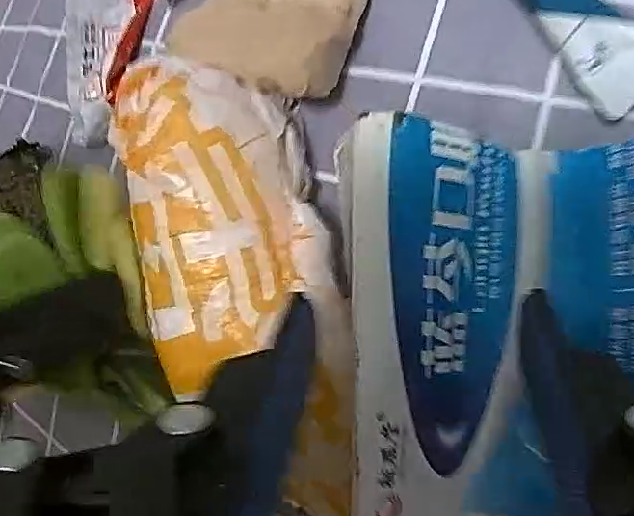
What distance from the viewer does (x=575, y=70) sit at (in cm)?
13.2

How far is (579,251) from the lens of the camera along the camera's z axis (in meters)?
0.130

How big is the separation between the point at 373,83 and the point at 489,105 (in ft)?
0.121

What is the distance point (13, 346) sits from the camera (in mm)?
120

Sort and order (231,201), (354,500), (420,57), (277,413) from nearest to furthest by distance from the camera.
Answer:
(277,413)
(354,500)
(231,201)
(420,57)

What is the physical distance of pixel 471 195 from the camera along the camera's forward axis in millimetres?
130

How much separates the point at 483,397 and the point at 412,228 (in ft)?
0.151

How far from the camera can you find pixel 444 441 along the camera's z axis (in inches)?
4.96

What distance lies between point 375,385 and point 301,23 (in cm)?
10.1

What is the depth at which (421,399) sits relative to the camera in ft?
0.398

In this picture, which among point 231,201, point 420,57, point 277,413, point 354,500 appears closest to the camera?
point 277,413

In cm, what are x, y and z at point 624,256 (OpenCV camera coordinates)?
(6.8, 0.1, 12.1)

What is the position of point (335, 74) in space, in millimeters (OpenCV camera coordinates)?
(5, -52, 165)

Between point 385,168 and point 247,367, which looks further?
point 385,168

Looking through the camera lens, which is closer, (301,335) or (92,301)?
(301,335)

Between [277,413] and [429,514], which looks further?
[429,514]

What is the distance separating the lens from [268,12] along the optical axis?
0.544 feet

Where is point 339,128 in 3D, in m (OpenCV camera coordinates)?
(0.006, -0.038, 0.173)

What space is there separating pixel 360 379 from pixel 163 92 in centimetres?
8.4

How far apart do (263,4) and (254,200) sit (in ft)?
0.220

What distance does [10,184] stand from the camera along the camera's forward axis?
22.9 cm

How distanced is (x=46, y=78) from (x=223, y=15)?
132 millimetres

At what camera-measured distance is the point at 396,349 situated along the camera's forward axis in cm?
11.8
